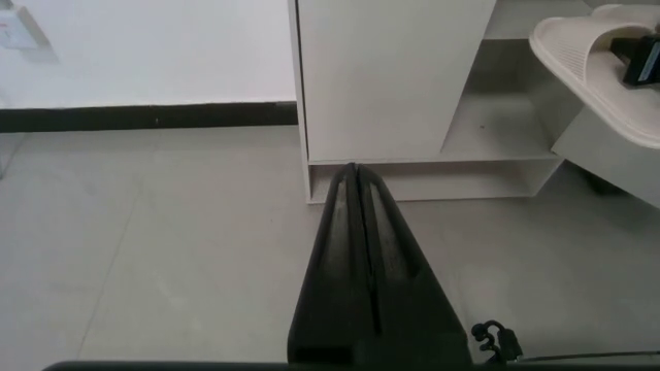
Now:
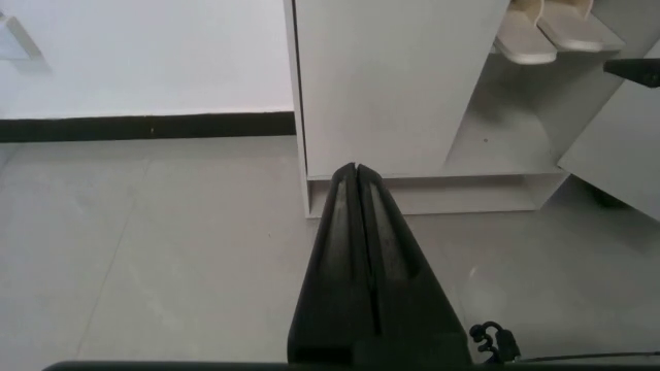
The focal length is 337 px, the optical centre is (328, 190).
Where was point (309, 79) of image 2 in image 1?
[310, 64]
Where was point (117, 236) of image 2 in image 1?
[123, 222]
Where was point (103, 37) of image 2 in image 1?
[109, 27]
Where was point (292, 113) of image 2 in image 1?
[294, 104]
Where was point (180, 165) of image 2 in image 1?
[184, 154]
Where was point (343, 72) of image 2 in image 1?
[343, 57]
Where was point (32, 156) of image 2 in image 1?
[39, 145]
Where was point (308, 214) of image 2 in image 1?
[310, 200]
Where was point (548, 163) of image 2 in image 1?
[542, 148]
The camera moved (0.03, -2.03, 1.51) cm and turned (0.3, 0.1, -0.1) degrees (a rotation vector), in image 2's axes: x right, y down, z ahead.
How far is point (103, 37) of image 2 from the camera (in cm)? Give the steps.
Same point in image 1: (109, 27)
Lens distortion: small
Corrected for the turn = (109, 27) rotated by (-0.3, -0.1, 0.1) degrees = (109, 29)
Disparity in y = 29 - 37 = -8 px, too small to triangulate
Estimated depth: about 51.6 cm
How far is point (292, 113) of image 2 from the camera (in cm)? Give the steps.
Same point in image 1: (294, 104)
Lens distortion: small
Corrected for the turn = (294, 104) rotated by (-0.3, -0.1, 0.1) degrees = (294, 106)
Disparity in y = 106 - 113 = -7 px, too small to triangulate
Estimated depth: about 64.3 cm
